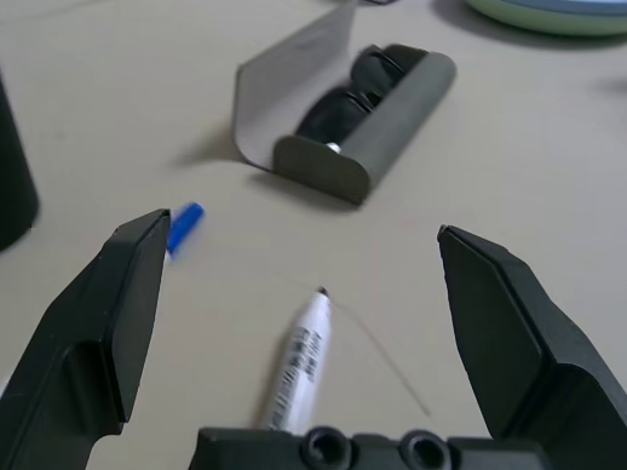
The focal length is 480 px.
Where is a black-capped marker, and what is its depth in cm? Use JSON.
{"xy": [299, 356], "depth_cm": 17.1}
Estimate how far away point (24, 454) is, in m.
0.062
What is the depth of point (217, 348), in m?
0.184
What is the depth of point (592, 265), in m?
0.212
